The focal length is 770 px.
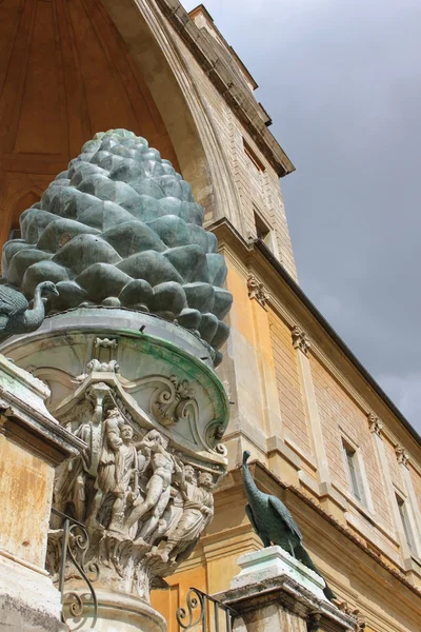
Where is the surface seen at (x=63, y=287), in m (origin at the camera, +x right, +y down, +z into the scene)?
(-0.76, -0.15, 4.02)

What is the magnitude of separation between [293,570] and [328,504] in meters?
7.33

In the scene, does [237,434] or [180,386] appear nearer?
[180,386]

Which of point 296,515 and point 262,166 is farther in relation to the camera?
point 262,166

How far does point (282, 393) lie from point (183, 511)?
7.86 meters

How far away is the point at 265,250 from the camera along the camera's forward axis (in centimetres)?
1220

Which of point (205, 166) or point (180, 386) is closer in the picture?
point (180, 386)

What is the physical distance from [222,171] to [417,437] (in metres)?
7.90

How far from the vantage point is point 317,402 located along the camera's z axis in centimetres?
1277

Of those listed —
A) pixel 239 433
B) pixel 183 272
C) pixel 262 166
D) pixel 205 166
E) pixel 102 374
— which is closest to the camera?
pixel 102 374

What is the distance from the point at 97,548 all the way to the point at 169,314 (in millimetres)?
1290

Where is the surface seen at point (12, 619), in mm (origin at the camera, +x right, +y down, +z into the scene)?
(-561, 858, 2186)

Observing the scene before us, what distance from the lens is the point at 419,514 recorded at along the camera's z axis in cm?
1633

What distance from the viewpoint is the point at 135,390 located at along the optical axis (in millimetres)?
3787

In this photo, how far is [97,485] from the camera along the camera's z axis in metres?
3.41

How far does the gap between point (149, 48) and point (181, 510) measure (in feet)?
38.5

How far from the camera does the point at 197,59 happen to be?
15.4 meters

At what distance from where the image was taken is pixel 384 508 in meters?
14.2

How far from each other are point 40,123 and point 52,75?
941mm

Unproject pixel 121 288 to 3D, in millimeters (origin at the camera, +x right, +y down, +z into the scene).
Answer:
(-465, -146, 4043)

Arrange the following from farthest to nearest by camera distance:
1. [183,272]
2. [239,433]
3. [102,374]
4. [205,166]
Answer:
[205,166] → [239,433] → [183,272] → [102,374]

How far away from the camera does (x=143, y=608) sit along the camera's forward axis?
3.29m

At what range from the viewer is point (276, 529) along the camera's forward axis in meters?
4.48
